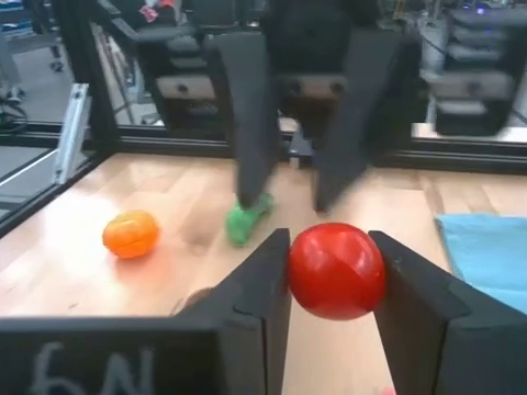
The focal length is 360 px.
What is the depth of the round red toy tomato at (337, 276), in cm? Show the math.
Real size ≈ 2.4 cm
Endpoints: (337, 223), (337, 319)
Size in the image = 319 − 223 = 96 px
Distance from the camera = focal length × real size ÷ size in the image = 360 × 2.4 ÷ 96 = 9.0 cm
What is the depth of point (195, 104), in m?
0.188
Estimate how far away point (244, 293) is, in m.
0.068
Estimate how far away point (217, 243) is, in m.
0.377
